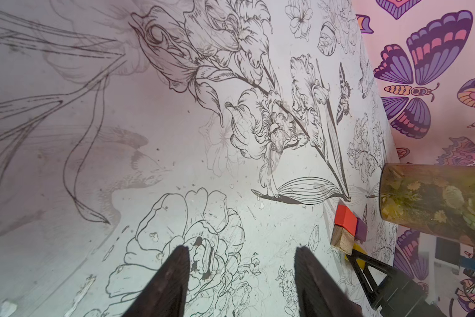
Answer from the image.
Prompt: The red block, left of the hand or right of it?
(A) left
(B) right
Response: B

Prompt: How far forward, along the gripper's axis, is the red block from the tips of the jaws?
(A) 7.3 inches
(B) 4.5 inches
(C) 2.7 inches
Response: A

